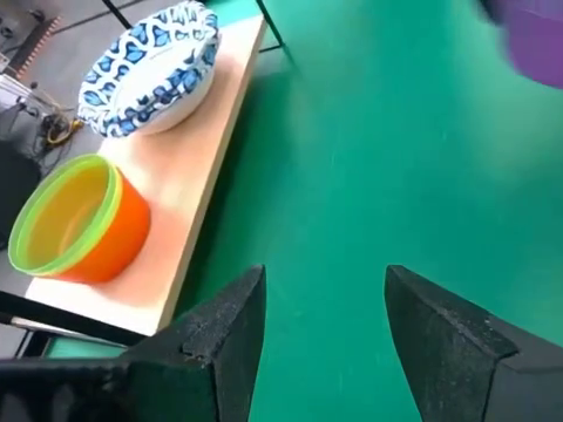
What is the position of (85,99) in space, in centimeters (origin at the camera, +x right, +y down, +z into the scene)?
(-21.6, -12.3, 42.3)

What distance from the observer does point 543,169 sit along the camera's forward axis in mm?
267

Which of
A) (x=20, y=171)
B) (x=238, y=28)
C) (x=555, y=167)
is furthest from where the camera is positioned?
(x=20, y=171)

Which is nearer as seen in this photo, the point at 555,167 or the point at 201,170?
the point at 555,167

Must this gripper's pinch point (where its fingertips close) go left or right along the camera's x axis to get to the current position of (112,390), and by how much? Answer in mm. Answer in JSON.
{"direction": "left", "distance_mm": 29}

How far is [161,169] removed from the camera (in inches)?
15.63

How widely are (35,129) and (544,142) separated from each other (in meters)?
3.42

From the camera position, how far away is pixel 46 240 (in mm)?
361

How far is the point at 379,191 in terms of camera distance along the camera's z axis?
32.0 cm

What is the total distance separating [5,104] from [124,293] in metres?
3.76

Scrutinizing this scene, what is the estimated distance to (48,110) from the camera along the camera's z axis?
9.783 ft

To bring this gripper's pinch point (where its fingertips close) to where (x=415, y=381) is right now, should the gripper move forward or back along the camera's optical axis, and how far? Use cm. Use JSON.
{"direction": "back", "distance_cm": 2.4}

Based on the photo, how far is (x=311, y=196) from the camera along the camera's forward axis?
35.0cm

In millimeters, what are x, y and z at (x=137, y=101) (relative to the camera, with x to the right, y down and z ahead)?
(-135, -103, 360)

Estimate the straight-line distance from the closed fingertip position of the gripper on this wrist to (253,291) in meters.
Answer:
0.03

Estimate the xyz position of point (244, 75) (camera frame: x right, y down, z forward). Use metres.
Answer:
(-0.041, -0.149, 0.421)

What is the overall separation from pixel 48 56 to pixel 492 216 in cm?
431.3

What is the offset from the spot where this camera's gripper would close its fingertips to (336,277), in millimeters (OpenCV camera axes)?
(30, 32, 190)

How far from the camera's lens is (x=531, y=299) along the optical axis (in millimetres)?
232

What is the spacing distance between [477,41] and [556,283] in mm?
241

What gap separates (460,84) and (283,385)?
0.30m

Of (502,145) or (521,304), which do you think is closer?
(521,304)

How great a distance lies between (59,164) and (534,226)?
277.5 centimetres

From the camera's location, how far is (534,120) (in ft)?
0.95

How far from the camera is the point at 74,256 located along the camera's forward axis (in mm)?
308

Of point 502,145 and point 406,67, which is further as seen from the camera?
point 406,67

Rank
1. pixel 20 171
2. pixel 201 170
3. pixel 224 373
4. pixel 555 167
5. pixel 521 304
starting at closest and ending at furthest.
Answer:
pixel 224 373 → pixel 521 304 → pixel 555 167 → pixel 201 170 → pixel 20 171
